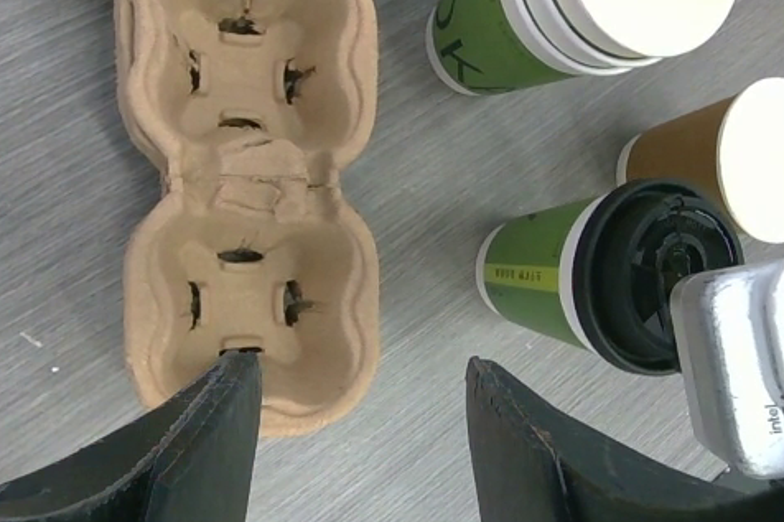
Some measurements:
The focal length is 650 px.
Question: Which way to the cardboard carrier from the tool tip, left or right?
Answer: Left.

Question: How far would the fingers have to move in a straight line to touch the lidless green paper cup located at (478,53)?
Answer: 21.9 cm.

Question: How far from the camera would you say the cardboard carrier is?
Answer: 29.7 cm.

